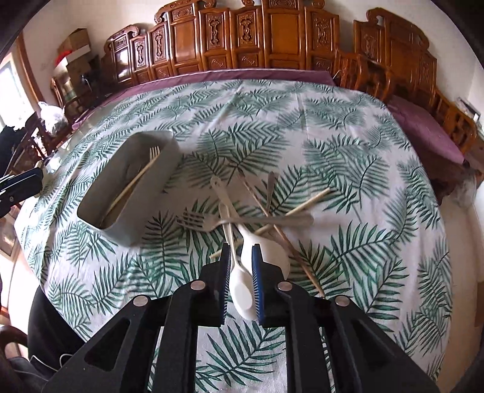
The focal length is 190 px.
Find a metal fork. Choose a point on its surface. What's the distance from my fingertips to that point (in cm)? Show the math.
Where the fingertips would meet: at (242, 255), depth: about 12.9 cm
Metal fork: at (195, 221), depth: about 25.1 cm
Ahead = object depth - fingertip depth = 25.1 - 12.9 = 12.2 cm
Right of the fingertips: about -6.3 cm
Down from the fingertips: about -1.2 cm
Total distance = sqrt(ahead^2 + right^2 + down^2) = sqrt(12.2^2 + (-6.3)^2 + (-1.2)^2) = 13.8 cm
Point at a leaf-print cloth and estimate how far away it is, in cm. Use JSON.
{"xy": [375, 243], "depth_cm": 20.1}
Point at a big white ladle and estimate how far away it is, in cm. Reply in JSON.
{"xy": [274, 254], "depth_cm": 19.3}
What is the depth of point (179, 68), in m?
1.077
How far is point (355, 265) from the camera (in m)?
0.191
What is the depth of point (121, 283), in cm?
20.4
